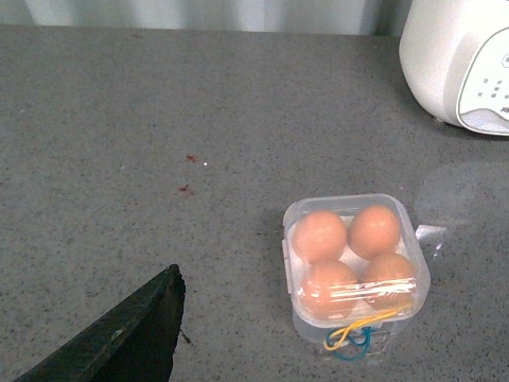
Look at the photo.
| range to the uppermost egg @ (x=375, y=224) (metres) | 0.331 |
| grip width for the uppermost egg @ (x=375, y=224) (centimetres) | 4.3 |
